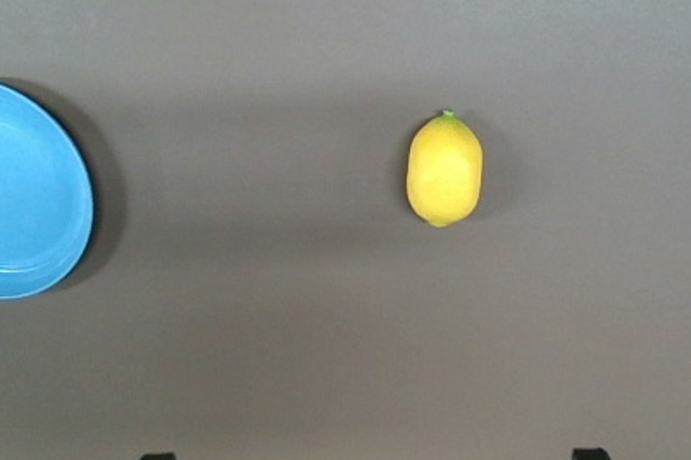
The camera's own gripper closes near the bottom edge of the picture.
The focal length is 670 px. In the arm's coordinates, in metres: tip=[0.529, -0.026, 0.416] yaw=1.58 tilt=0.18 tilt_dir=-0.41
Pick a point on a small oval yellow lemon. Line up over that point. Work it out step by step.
Small oval yellow lemon: pixel (445, 152)
Spot straight below the gripper: (435, 163)
Gap right in the picture ≈ 0.007 m
Gap up in the picture ≈ 0.008 m
Picture right, in the arm's axes = (cos(yaw), sin(yaw)) = (cos(1.58), sin(1.58)) = (-0.009, 1.000)
Picture up, in the arm's axes = (-sin(yaw), cos(yaw)) = (-1.000, -0.009)
Move = gap right * picture right + gap up * picture up = 0.007 * (-0.009, 1.000) + 0.008 * (-1.000, -0.009) = (-0.008, 0.007) m
New position = tip + move = (0.529, -0.026) + (-0.008, 0.007) = (0.521, -0.019) m
Distance to move = sqrt((-0.008)^2 + 0.007^2) = 0.011 m
Lined up before moving (within 0.02 m)? 0.011 < 0.02, so yes
